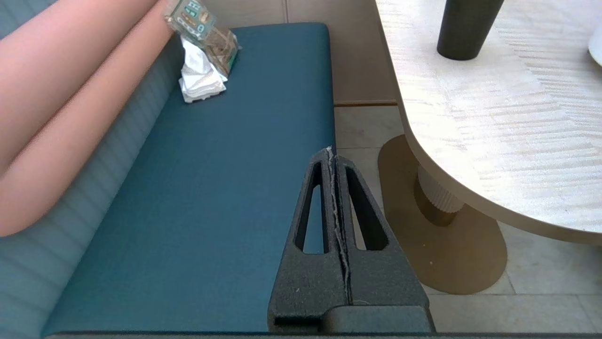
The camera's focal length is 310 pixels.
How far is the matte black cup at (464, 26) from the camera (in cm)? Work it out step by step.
Physical size ≈ 6.5 cm
Endpoints: (442, 22), (488, 32)
Size in pixels = √((488 − 442)² + (32 − 22)²) = 47 px
Depth = focal length × physical size / size in pixels = 310 × 6.5 / 47 = 42.9 cm
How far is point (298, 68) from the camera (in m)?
1.039
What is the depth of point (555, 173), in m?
0.308
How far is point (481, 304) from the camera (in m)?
0.947
